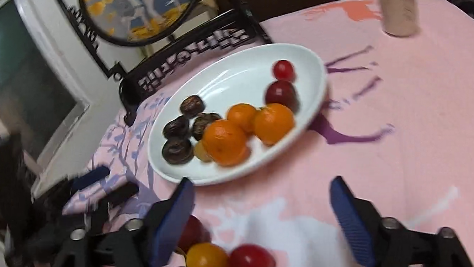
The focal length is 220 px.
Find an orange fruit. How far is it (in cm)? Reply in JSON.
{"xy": [275, 119], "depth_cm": 20.0}
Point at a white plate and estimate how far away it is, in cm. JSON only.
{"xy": [241, 77], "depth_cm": 34.9}
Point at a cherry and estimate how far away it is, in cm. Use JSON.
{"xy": [251, 260], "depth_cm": 13.0}
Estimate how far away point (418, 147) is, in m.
0.15
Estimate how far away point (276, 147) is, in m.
0.18
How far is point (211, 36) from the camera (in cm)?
45.3
